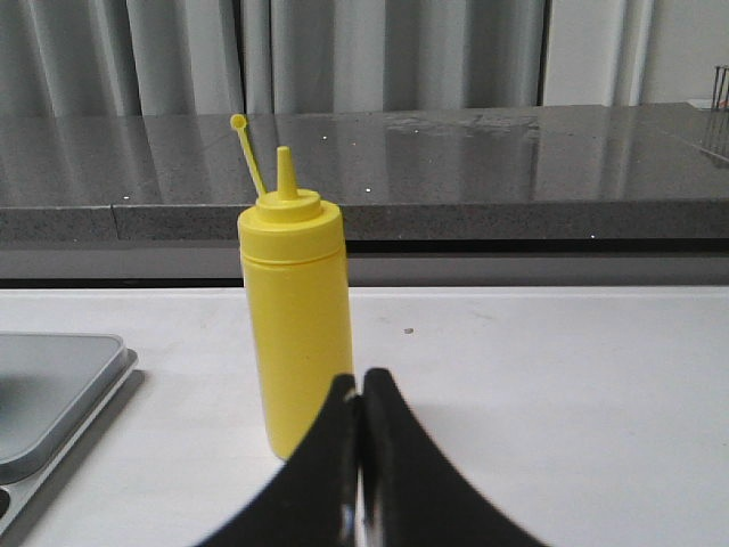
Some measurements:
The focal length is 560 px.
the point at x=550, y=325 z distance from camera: 0.522 meters
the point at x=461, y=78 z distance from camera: 1.102 meters
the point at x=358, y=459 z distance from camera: 0.089 meters
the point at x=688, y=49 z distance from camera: 1.050 meters
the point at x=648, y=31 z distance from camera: 1.026 meters
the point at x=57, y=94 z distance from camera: 1.172 meters
